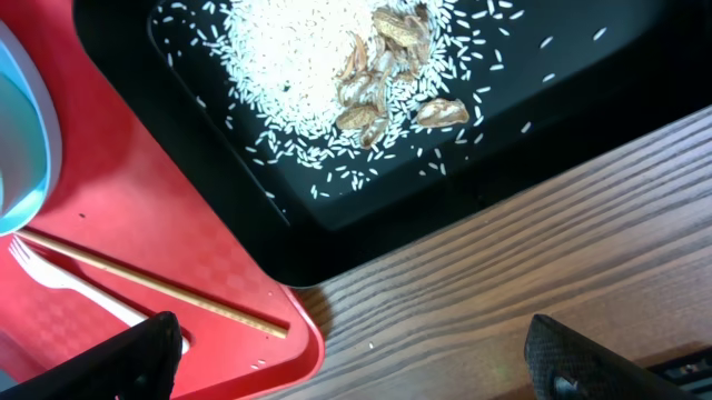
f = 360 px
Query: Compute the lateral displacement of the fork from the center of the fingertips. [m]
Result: For the fork: 0.238 m to the left.
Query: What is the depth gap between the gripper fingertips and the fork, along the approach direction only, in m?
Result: 0.152 m.
